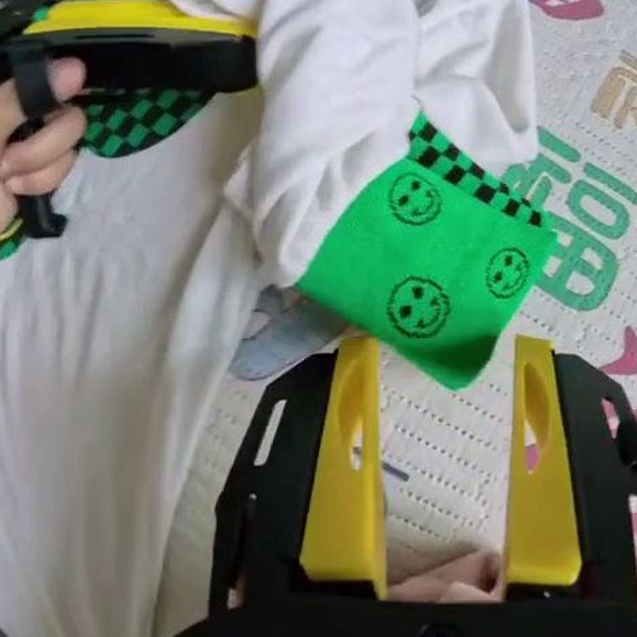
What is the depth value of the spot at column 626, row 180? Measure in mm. Approx. 179 millimetres.
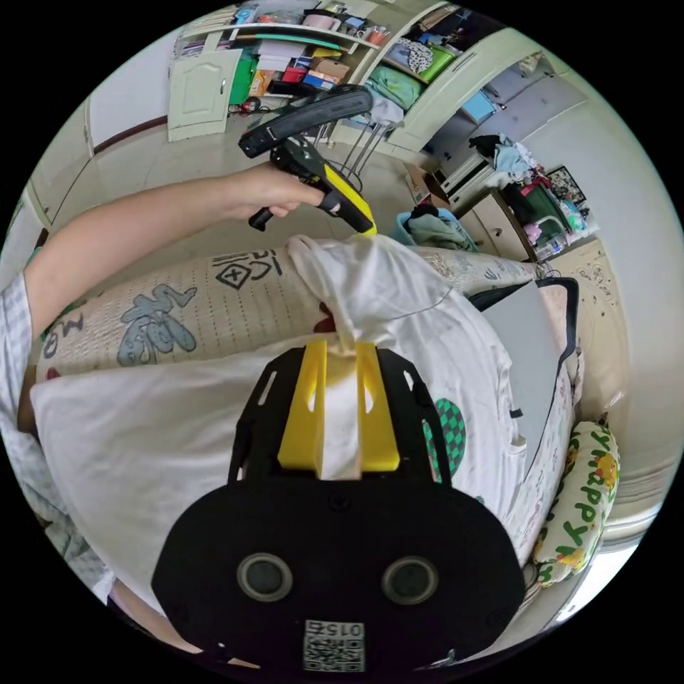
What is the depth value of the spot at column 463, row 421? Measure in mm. Approx. 246 millimetres.
